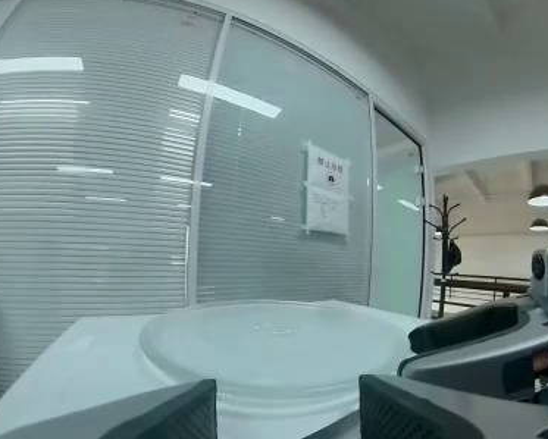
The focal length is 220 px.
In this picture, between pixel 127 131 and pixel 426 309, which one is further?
pixel 426 309

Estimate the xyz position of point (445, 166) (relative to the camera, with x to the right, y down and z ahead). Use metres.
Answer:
(1.635, -0.591, 1.844)

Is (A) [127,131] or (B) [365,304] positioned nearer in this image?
(A) [127,131]

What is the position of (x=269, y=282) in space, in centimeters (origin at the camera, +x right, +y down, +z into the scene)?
(-2.1, 27.2, 93.0)

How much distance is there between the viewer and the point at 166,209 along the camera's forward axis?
76.8 cm

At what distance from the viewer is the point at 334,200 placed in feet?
3.888

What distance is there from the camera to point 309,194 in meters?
1.098

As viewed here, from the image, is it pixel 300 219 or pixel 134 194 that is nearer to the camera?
pixel 134 194

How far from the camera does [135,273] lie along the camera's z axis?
67.8cm

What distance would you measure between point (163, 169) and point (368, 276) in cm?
123.1

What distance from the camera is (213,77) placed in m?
0.933

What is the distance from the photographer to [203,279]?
0.794 m

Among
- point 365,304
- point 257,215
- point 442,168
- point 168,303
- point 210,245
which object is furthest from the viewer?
point 442,168

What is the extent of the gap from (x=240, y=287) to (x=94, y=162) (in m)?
0.708

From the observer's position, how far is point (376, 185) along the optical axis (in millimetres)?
1412

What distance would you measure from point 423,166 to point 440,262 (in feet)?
3.066

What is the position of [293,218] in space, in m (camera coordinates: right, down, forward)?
(0.088, -0.008, 1.039)

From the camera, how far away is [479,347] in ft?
0.233

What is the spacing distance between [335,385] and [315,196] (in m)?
1.045

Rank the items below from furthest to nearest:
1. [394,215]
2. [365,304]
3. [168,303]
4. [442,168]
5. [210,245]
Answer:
1. [442,168]
2. [394,215]
3. [365,304]
4. [210,245]
5. [168,303]

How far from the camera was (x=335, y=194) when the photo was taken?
1197 mm

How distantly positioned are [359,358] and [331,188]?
1.097 metres

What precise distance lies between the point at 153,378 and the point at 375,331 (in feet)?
0.775
